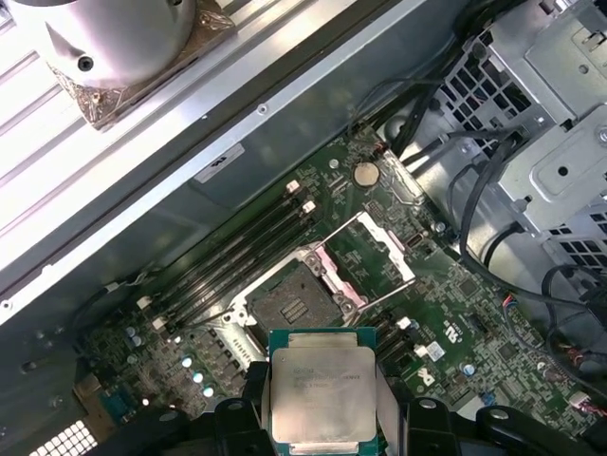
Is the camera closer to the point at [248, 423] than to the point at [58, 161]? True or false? True.
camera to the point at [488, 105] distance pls It's about 27.2 centimetres away.
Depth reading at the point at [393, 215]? About 30.7 centimetres from the camera.
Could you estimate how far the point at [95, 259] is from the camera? It's roughly 20.5 centimetres from the lens.
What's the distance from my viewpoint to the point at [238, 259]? 30.4 centimetres.
